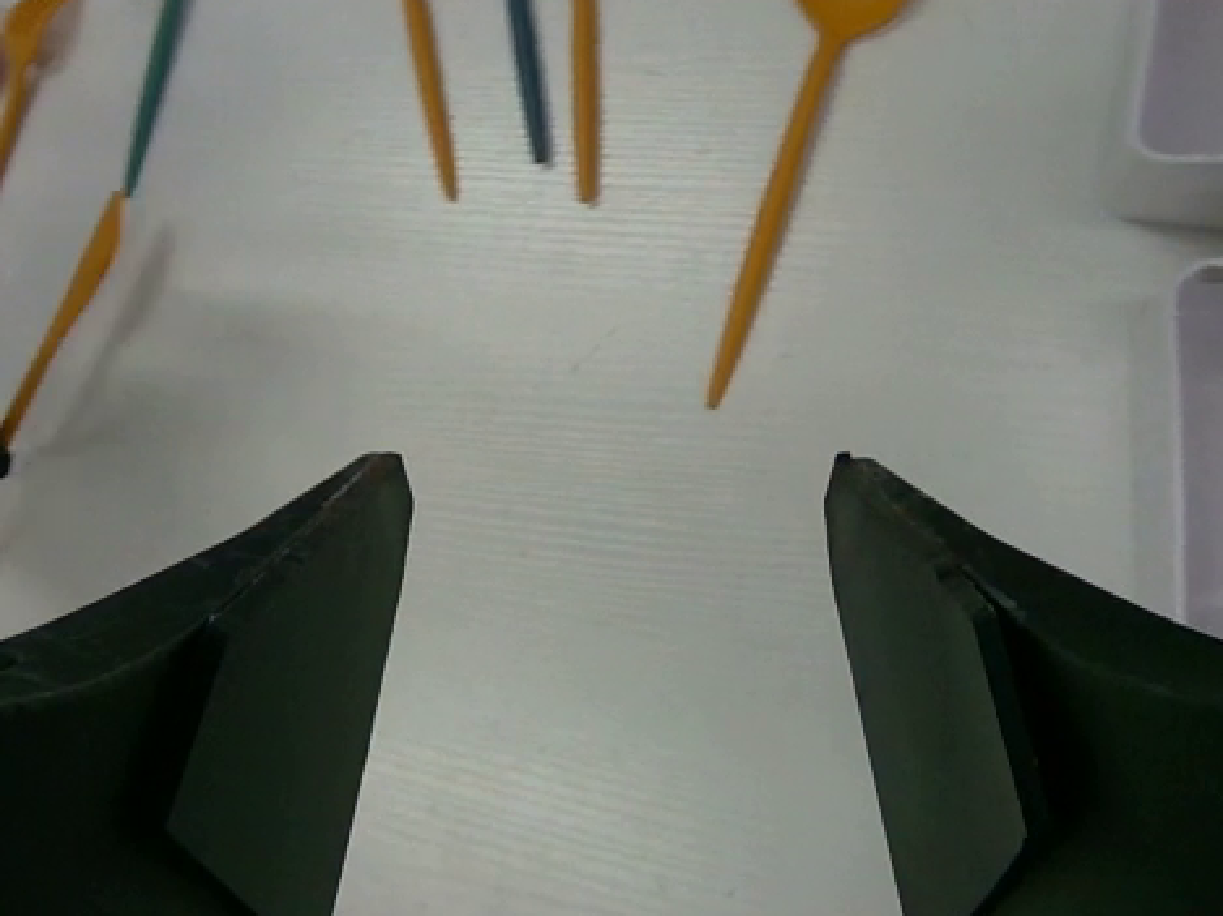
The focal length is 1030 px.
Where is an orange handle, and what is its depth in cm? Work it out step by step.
Position in the image: (791, 155)
Edge pixels: (709, 408), (831, 41)
Size in pixels = √((831 - 709)² + (408 - 41)²) = 387 px
Physical size ≈ 13.0 cm
Distance from the camera = focal length × physical size / size in pixels = 1030 × 13.0 / 387 = 34.6 cm
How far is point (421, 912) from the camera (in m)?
0.366
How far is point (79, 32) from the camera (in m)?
0.464
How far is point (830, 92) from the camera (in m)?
0.347
